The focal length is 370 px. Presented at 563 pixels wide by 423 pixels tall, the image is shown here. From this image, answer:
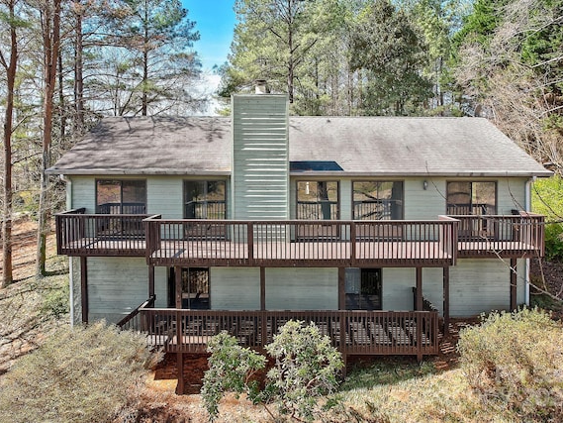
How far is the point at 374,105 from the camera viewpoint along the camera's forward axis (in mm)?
24650

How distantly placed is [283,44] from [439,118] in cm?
1247

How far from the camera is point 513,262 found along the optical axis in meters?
10.3

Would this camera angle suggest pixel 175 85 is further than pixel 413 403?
Yes

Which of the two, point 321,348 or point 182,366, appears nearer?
point 321,348

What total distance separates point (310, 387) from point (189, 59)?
771 inches

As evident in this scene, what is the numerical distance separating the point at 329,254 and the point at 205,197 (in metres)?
4.31

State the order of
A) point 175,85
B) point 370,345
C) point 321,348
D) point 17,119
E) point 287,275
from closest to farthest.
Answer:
point 321,348, point 370,345, point 287,275, point 17,119, point 175,85

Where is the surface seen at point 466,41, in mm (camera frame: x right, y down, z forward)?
(12115, -11146, 24284)

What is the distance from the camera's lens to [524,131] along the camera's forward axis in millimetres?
19879

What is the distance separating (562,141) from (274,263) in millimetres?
17843

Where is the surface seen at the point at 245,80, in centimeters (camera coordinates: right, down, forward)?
(-215, -788, 2234)

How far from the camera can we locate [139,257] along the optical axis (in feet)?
32.0

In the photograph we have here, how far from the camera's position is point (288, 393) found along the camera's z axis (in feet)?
22.6

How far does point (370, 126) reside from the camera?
13.2 meters

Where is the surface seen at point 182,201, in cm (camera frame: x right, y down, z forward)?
(-293, -29, 1096)

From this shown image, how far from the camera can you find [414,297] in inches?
428

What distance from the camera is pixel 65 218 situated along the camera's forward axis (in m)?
9.67

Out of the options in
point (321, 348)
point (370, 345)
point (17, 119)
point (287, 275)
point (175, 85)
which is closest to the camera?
point (321, 348)

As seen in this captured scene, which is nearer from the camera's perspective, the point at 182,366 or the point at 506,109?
the point at 182,366

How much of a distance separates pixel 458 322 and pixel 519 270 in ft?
8.25

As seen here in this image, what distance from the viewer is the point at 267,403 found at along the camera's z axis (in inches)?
318

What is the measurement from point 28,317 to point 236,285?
25.3 feet
